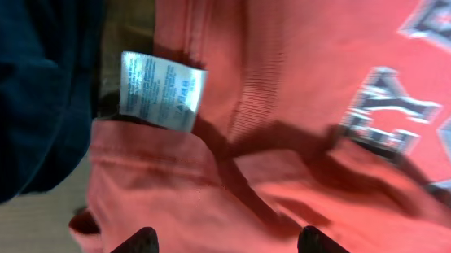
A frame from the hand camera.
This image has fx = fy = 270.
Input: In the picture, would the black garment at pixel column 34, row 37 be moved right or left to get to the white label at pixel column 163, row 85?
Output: Right.
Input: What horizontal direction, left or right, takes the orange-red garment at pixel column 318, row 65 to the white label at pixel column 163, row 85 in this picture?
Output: Left.
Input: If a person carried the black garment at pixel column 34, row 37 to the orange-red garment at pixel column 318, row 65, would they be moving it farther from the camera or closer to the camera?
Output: Farther.
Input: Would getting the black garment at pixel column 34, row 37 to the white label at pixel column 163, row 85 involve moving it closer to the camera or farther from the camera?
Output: Farther.
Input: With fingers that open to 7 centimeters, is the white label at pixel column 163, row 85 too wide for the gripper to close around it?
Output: No.
